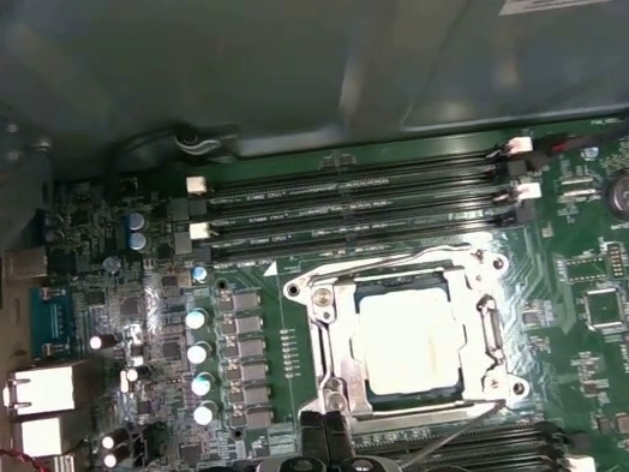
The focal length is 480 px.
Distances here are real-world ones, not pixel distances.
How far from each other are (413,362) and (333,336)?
36 mm

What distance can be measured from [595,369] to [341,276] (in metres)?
0.122

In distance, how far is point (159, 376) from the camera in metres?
0.212

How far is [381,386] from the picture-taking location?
0.672ft

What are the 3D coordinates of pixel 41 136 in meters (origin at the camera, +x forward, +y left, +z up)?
(0.165, 0.097, 0.035)

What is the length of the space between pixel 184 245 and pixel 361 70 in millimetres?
110

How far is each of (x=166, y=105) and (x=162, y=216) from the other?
7.1cm

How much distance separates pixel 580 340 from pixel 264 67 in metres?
0.182

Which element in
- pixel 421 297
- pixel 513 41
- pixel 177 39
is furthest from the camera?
pixel 421 297

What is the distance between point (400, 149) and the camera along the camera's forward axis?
0.223 m

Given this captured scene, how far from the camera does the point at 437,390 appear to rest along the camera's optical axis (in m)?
0.207

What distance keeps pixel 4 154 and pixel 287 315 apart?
12.6 cm

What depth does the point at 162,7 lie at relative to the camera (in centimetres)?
10.7

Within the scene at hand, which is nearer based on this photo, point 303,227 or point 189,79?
point 189,79

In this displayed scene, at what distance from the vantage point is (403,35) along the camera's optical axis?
134mm

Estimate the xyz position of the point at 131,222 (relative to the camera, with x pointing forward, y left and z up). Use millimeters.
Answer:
(212, 83, 6)

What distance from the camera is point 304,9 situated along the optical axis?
115 mm

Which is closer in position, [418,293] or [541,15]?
[541,15]

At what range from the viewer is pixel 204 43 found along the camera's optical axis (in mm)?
126

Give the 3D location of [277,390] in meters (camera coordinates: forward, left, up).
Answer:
(0.211, 0.016, -0.069)

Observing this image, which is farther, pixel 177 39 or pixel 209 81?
pixel 209 81

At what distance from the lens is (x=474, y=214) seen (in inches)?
8.63

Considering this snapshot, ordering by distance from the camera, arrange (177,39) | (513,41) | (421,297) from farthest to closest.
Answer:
1. (421,297)
2. (513,41)
3. (177,39)
